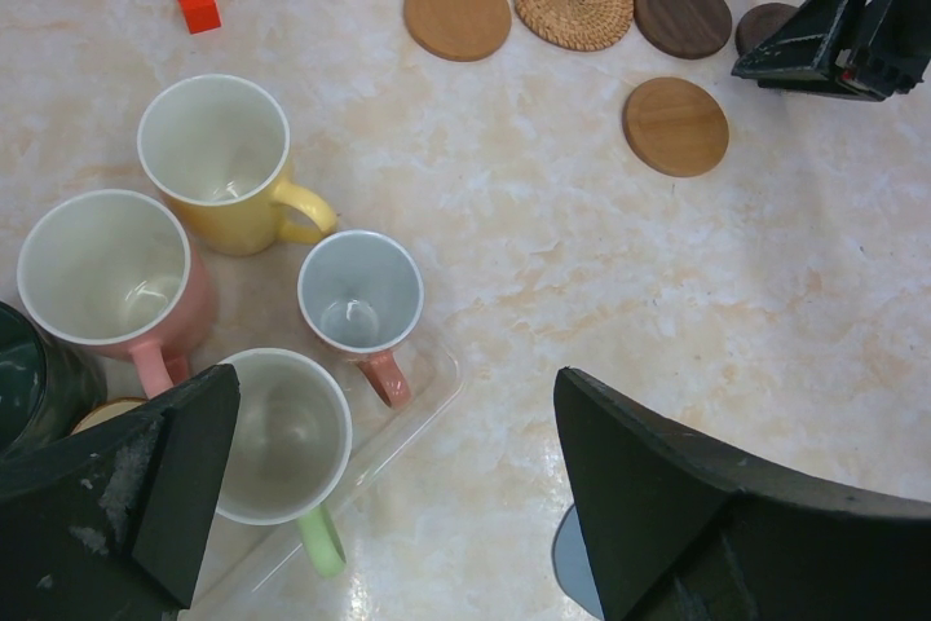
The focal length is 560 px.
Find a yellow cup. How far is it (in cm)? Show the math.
Pixel: (212, 126)
Edge pixels: (183, 81), (267, 246)
Apparent span = sqrt((267 - 183)^2 + (246 - 81)^2) = 185 px
Actual span: about 11.0 cm
Distance = focal length * actual span / apparent span = 560 * 11.0 / 185 = 33.3 cm
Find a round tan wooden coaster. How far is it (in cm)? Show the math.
Pixel: (674, 117)
Edge pixels: (636, 88), (714, 166)
Apparent span = sqrt((714 - 636)^2 + (166 - 88)^2) = 110 px
Actual span: about 9.0 cm
Distance = focal length * actual span / apparent span = 560 * 9.0 / 110 = 45.8 cm
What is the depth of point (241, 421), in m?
0.36
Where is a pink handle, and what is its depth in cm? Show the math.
Pixel: (380, 369)
Edge pixels: (372, 354), (400, 406)
Apparent span = sqrt((400 - 372)^2 + (406 - 354)^2) = 59 px
Actual span: about 3.3 cm
Distance = focal length * actual span / apparent span = 560 * 3.3 / 59 = 31.3 cm
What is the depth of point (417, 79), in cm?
44.5
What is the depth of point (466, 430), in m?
0.38
